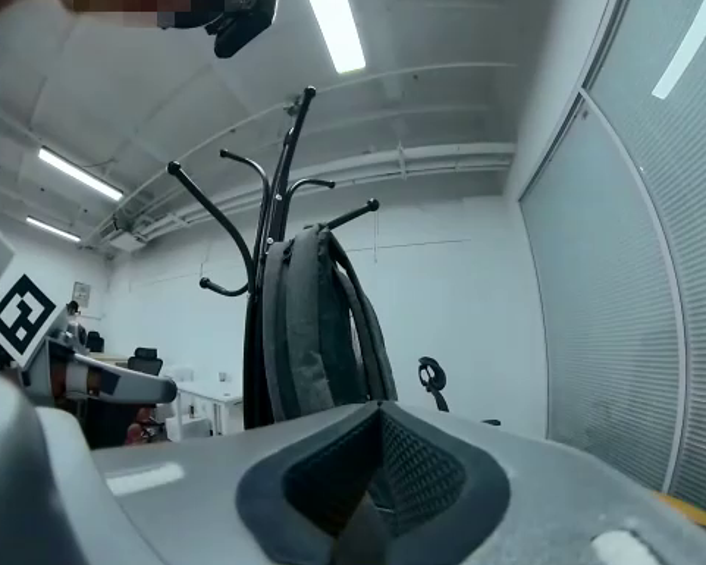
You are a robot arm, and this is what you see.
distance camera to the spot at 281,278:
23 cm.
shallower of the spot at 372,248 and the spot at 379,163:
The spot at 379,163.
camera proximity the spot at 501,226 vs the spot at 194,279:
The spot at 501,226.
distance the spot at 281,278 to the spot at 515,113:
216 cm.
